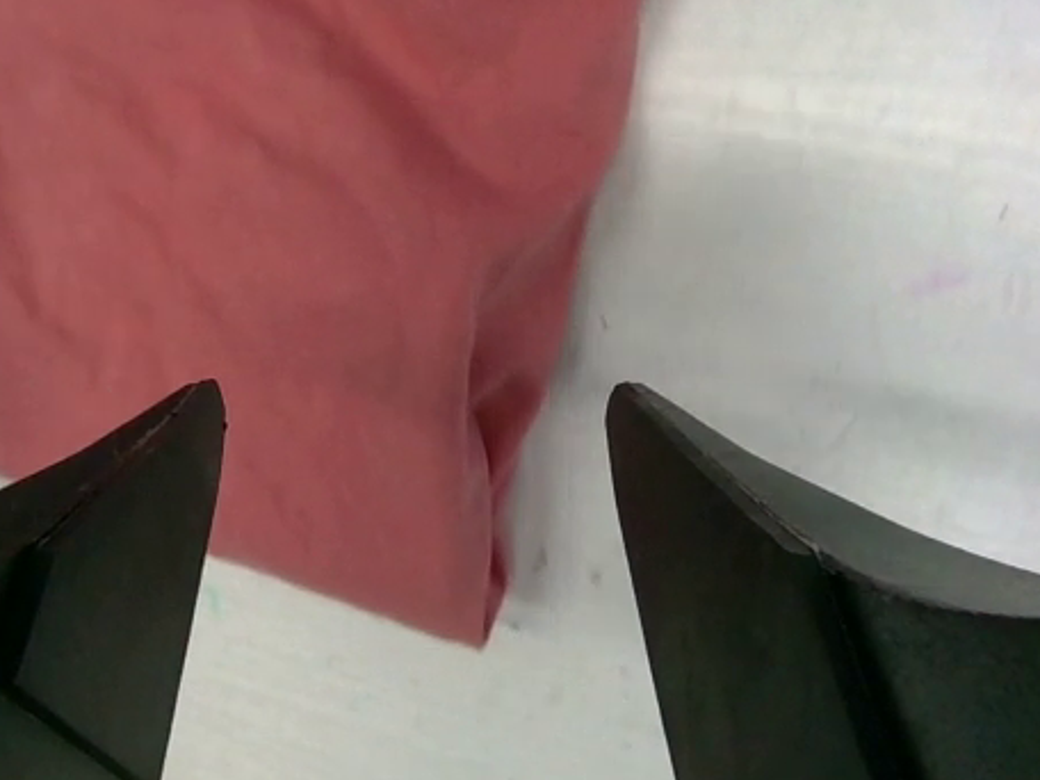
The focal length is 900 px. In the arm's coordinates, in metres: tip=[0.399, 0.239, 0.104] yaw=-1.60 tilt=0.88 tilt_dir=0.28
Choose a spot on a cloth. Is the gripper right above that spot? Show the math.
Cloth: at (204, 55)
Going straight down, the gripper lands at: (533, 351)
Gap right in the picture ≈ -0.091 m
Gap up in the picture ≈ 0.079 m
Picture right, in the arm's axes = (cos(yaw), sin(yaw)) = (cos(-1.60), sin(-1.60)) = (-0.029, -1.000)
Picture up, in the arm's axes = (-sin(yaw), cos(yaw)) = (1.000, -0.029)
Move = gap right · picture right + gap up · picture up = -0.091 · (-0.029, -1.000) + 0.079 · (1.000, -0.029) = (0.082, 0.089) m
Target = tip + move = (0.399, 0.239) + (0.082, 0.089) = (0.481, 0.328) m
Length of the move = √(0.082² + 0.089²) = 0.121 m
Lined up (within 0.02 m)? 0.121 ≥ 0.02, so no
